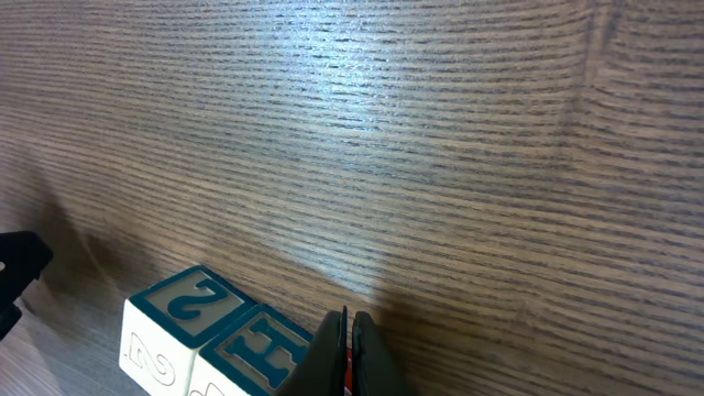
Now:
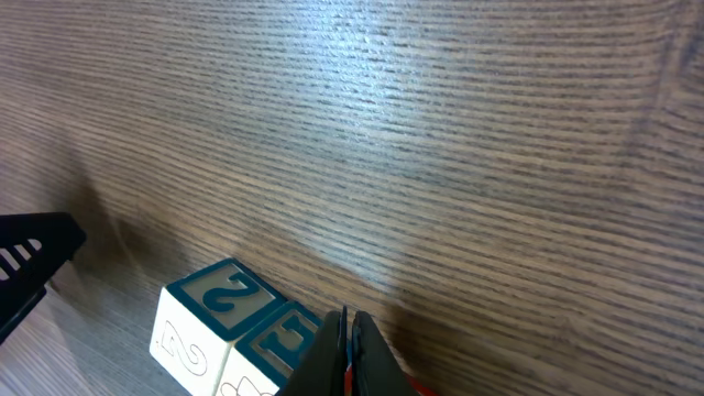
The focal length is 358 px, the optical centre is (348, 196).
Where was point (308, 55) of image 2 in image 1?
[256, 56]
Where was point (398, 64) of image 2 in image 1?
[341, 59]
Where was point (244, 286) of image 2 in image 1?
[212, 292]
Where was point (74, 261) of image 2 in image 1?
[43, 280]
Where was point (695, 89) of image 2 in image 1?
[618, 66]
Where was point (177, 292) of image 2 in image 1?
[141, 302]
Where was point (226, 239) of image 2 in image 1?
[192, 246]
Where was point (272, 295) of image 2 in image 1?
[240, 299]
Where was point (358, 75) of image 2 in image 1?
[304, 73]
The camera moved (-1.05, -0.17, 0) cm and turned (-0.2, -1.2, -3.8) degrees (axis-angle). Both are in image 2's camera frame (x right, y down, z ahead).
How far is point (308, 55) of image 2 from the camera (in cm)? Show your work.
Same point in image 1: (256, 56)
Lens distortion: small
With the camera's turn undone = (256, 56) rotated by (0.2, 1.2, 3.8) degrees = (273, 50)
Disparity in x = 273 - 308 = -35 px
Pixels from centre = 273 - 348 = -75 px
Depth = (focal length × move right - pixels from centre × move ahead) / disparity = (358 × (-1.05) - (-75) × 0) / (-35) = (-375.9 - 0) / (-35) = -375.9 / (-35) = 10.7 cm
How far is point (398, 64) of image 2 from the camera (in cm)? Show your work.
Same point in image 1: (341, 59)
Lens distortion: small
With the camera's turn undone = (341, 59) rotated by (0.2, 1.2, 3.8) degrees = (358, 58)
Disparity in x = 358 - 398 = -40 px
Pixels from centre = 358 - 348 = 10 px
Depth = (focal length × move right - pixels from centre × move ahead) / disparity = (358 × (-1.05) - 10 × 0) / (-40) = (-375.9 - 0) / (-40) = -375.9 / (-40) = 9.4 cm
